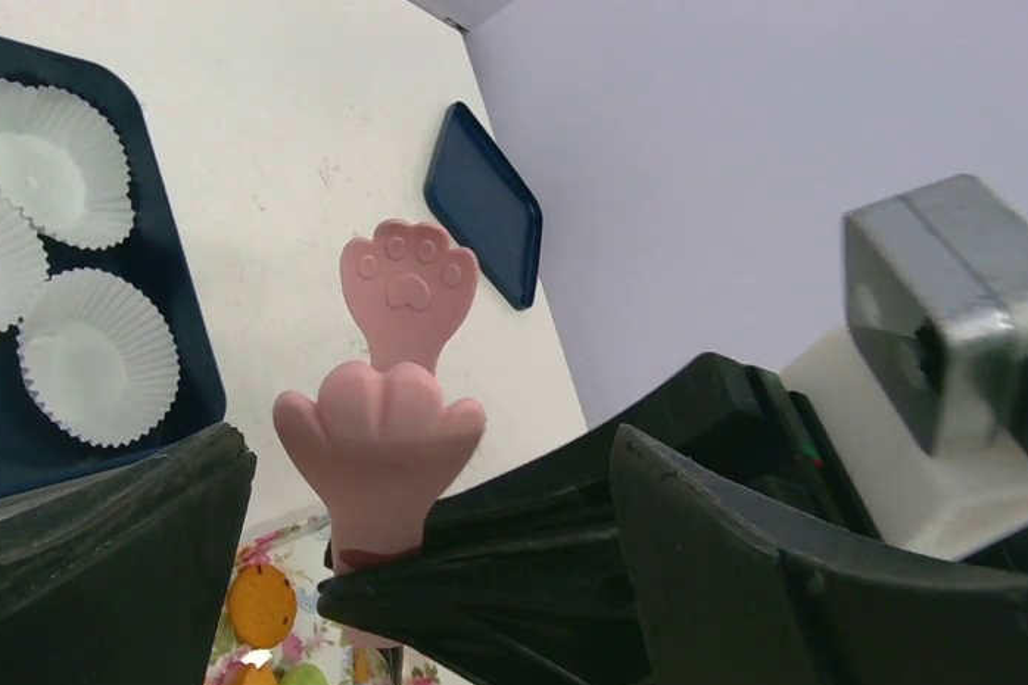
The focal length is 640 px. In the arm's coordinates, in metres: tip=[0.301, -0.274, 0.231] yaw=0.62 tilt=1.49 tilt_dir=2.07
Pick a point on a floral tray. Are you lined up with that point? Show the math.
Floral tray: pixel (286, 548)
Going straight down, the gripper lands at: (423, 433)
Offset right in the picture ≈ 0.133 m (measured parallel to the ground, though from here the point appears left of the landing spot)
Offset up in the picture ≈ 0.033 m (measured parallel to the ground, though from here the point appears below the landing spot)
Picture right, in the arm's axes = (cos(yaw), sin(yaw)) = (cos(0.62), sin(0.62)) = (0.814, 0.581)
Picture up, in the arm's axes = (-sin(yaw), cos(yaw)) = (-0.581, 0.814)
Move = offset right × picture right + offset up × picture up = 0.133 × (0.814, 0.581) + 0.033 × (-0.581, 0.814) = (0.089, 0.104) m
Target = tip + move = (0.301, -0.274) + (0.089, 0.104) = (0.390, -0.170) m
Distance to move = √(0.089² + 0.104²) = 0.137 m
Lined up (within 0.02 m)? 0.137 ≥ 0.02, so no
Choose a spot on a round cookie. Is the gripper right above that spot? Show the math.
Round cookie: pixel (259, 592)
Going straight down, the gripper lands at: (423, 433)
Offset right in the picture ≈ 0.115 m (measured parallel to the ground, though from here the point appears left of the landing spot)
Offset up in the picture ≈ 0.005 m (measured parallel to the ground, though from here the point appears below the landing spot)
Picture right, in the arm's axes = (cos(yaw), sin(yaw)) = (cos(0.62), sin(0.62)) = (0.814, 0.581)
Picture up, in the arm's axes = (-sin(yaw), cos(yaw)) = (-0.581, 0.814)
Move = offset right × picture right + offset up × picture up = 0.115 × (0.814, 0.581) + 0.005 × (-0.581, 0.814) = (0.091, 0.071) m
Target = tip + move = (0.301, -0.274) + (0.091, 0.071) = (0.392, -0.203) m
Distance to move = √(0.091² + 0.071²) = 0.115 m
Lined up (within 0.02 m)? 0.115 ≥ 0.02, so no
